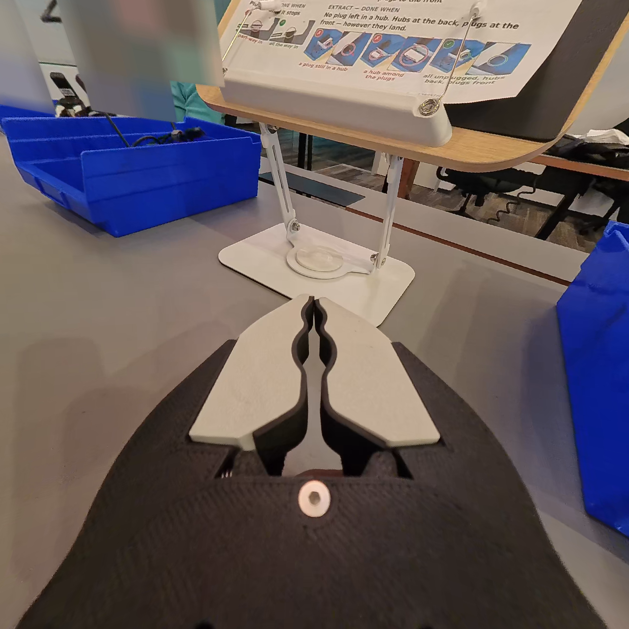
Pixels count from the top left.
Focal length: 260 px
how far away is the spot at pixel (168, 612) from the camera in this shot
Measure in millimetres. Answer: ~38 millimeters
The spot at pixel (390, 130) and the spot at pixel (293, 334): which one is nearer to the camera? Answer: the spot at pixel (293, 334)
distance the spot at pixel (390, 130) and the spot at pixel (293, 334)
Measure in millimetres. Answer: ~172 millimeters
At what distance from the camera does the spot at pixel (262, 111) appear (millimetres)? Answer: ~239 millimeters
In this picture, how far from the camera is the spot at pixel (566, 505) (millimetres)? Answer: ~164 millimeters
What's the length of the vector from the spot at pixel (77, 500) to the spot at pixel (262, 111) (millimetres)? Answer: ~310 millimeters
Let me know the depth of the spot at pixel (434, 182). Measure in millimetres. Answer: ~3592 millimeters
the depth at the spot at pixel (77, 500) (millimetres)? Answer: ~142 millimeters
